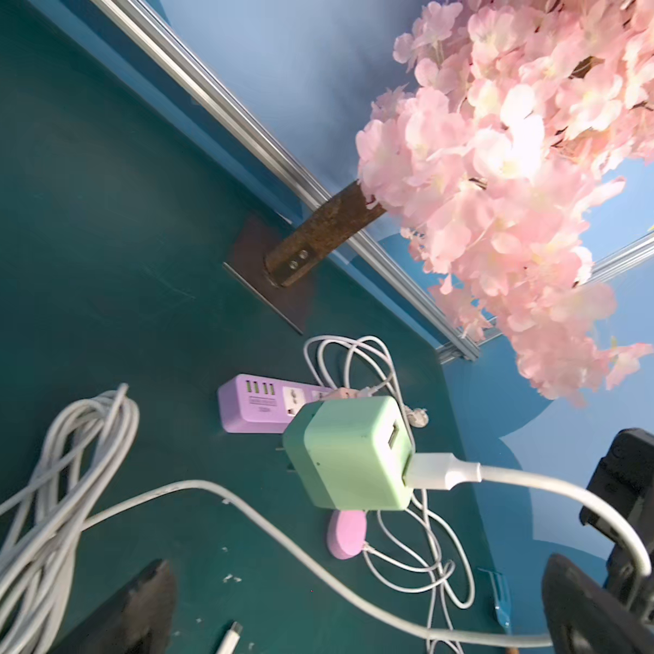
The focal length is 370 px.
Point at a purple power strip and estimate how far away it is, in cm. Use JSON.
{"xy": [262, 403], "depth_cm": 36.9}
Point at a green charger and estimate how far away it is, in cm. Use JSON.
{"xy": [345, 439], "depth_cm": 13.1}
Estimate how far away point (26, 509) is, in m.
0.222
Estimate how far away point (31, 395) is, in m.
0.248
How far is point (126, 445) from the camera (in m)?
0.246
